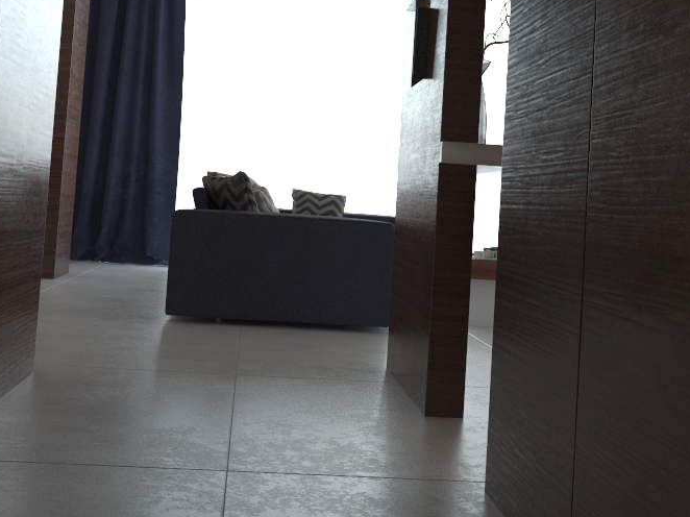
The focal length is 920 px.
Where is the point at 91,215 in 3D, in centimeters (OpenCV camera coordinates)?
(-201, -34, 725)

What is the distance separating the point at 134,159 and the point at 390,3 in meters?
2.44

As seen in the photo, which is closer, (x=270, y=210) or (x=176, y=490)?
(x=176, y=490)

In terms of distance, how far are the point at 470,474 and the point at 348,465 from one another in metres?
0.26

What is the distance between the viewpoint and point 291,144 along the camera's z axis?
746 cm

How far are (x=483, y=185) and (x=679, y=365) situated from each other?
6562mm

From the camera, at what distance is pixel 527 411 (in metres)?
1.69

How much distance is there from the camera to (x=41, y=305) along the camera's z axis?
4.37m

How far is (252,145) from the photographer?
740cm

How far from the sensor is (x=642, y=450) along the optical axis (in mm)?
1212

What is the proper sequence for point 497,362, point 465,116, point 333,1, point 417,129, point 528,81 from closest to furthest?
1. point 528,81
2. point 497,362
3. point 465,116
4. point 417,129
5. point 333,1

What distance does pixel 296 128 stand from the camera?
7.47 metres

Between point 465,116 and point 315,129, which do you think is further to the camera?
point 315,129

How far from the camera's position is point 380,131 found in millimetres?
7501

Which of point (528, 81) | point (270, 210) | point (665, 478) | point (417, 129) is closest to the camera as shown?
point (665, 478)

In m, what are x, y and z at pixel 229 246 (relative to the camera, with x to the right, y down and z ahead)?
(-0.51, -0.06, 4.11)

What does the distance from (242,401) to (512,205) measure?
1125mm

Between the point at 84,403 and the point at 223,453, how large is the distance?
562mm

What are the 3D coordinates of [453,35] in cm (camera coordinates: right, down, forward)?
(31, -63, 255)

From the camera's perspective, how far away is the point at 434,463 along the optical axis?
2.14 metres

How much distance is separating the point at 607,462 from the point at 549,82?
0.66m

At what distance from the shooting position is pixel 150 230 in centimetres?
728

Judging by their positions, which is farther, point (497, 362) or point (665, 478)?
point (497, 362)
